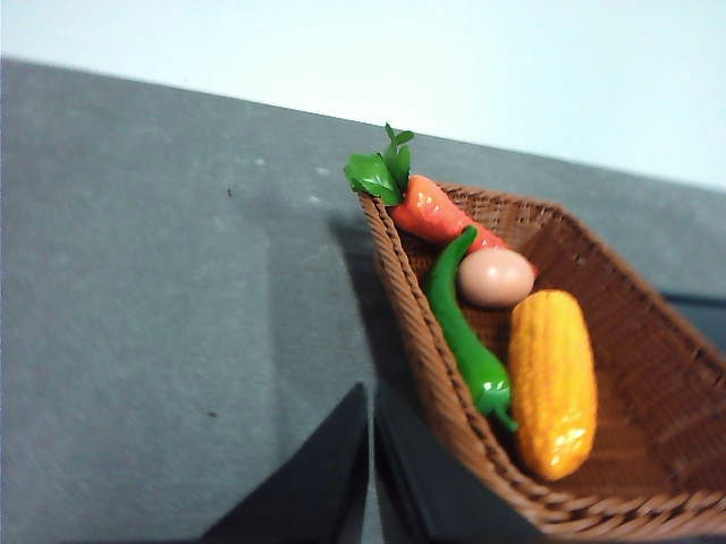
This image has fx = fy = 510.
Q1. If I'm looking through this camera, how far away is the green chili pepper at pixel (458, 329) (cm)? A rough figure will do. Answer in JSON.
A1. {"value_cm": 30}

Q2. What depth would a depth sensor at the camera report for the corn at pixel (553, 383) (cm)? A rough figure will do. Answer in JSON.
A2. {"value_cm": 27}

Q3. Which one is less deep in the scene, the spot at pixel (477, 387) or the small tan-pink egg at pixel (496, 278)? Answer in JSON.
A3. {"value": "spot at pixel (477, 387)"}

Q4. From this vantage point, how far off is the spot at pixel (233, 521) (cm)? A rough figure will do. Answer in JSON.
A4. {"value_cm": 7}

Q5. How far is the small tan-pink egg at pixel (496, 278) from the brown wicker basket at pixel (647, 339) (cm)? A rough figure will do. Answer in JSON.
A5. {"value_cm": 10}

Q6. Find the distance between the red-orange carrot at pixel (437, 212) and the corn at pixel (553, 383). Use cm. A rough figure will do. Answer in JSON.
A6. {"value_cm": 16}

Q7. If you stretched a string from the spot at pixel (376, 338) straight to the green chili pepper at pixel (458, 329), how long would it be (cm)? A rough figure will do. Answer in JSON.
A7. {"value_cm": 7}

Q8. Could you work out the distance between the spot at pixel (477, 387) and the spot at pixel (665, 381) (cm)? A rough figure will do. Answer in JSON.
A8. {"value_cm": 14}

